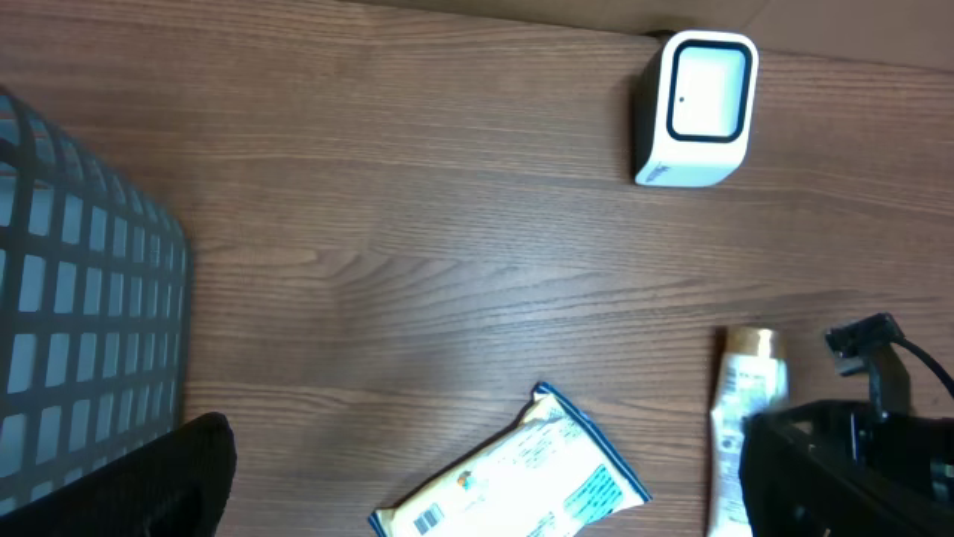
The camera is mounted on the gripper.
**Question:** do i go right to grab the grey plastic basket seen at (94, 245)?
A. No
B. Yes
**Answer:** A.

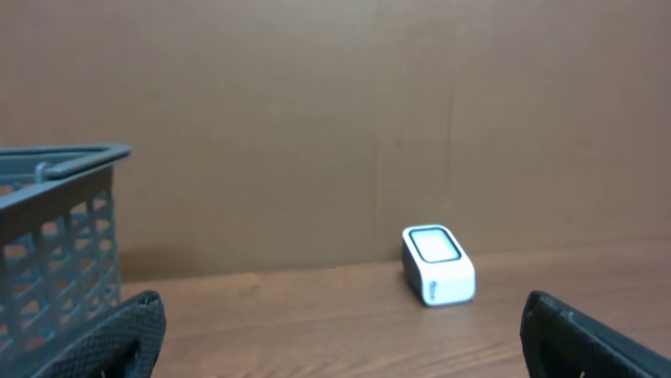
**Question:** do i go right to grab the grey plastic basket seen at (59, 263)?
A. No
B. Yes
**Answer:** A.

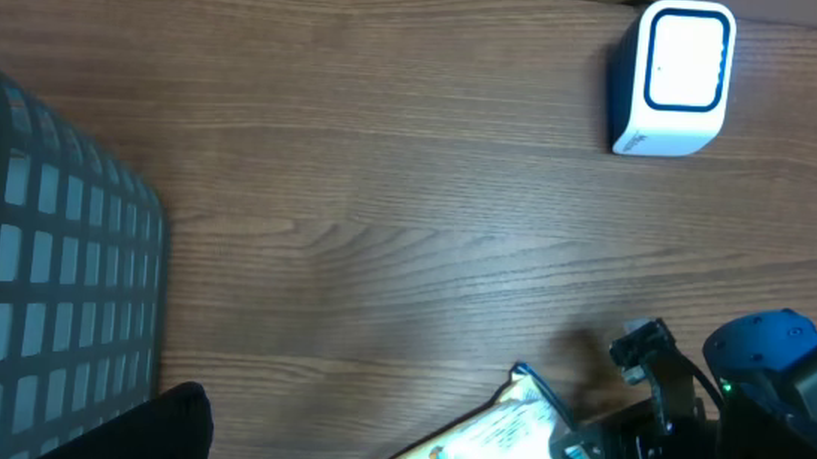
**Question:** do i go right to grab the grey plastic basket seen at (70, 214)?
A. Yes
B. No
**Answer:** B.

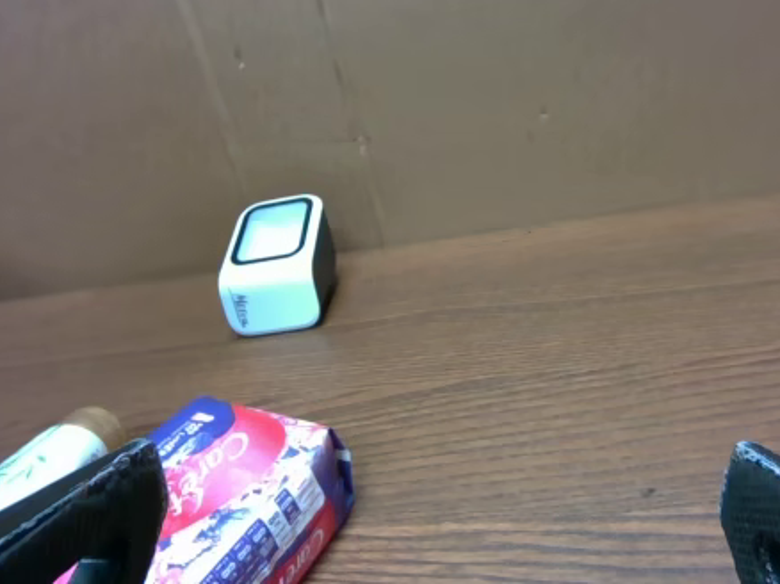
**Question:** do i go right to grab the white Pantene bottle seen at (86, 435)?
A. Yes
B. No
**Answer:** B.

